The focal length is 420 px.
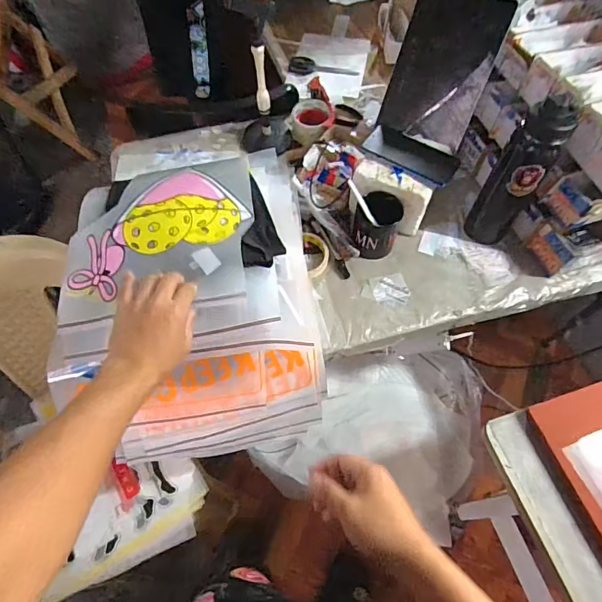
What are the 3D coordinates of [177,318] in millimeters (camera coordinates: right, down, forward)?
(-144, 20, 490)

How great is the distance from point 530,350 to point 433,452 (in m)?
0.814

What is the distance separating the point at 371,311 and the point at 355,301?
35 mm

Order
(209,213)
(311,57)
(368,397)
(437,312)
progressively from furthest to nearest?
(311,57)
(368,397)
(437,312)
(209,213)

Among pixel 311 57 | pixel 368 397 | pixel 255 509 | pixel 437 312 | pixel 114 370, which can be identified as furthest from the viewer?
pixel 255 509

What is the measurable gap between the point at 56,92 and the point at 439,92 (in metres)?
2.018

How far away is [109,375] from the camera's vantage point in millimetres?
431

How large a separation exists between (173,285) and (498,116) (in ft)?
2.332

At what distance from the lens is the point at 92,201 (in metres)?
0.675

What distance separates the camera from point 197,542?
4.158 ft

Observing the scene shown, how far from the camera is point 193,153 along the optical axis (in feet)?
3.183

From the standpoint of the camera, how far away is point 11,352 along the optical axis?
0.869 meters

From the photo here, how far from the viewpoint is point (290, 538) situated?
3.951 feet

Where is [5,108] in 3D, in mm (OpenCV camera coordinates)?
(-1272, -827, 1799)

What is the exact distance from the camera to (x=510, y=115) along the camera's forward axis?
79.7cm

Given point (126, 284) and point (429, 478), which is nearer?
point (126, 284)

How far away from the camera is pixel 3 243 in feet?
2.470

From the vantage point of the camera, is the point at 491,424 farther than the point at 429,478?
No

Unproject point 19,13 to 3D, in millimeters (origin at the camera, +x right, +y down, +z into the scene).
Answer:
(-1349, -1375, 2003)

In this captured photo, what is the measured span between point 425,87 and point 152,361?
0.715 m

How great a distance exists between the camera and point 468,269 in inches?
31.92

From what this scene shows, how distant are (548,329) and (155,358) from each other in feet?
4.744

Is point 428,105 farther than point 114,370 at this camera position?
Yes
